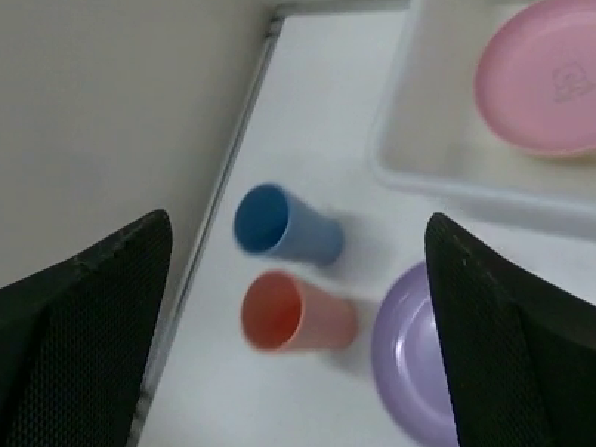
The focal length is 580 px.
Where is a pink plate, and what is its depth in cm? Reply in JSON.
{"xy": [574, 71], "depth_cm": 62.8}
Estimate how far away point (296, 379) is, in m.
0.71
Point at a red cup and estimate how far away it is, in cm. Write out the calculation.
Position in the image: (287, 314)
Edge pixels: (241, 310), (355, 310)
Size in the image = 355 - 241 = 114 px
Real size: about 13.6 cm
Depth = focal length * real size / size in the image = 580 * 13.6 / 114 = 69.2 cm
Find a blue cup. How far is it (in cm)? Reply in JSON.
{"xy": [295, 233], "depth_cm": 64.8}
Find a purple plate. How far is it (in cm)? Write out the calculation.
Position in the image: (405, 351)
Edge pixels: (393, 284), (422, 444)
Size in the image = sqrt((422 - 393)^2 + (444 - 284)^2) = 163 px
Real size: about 16.6 cm
Depth = focal length * real size / size in the image = 580 * 16.6 / 163 = 59.1 cm
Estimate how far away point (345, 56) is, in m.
0.85
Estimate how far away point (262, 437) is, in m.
0.71
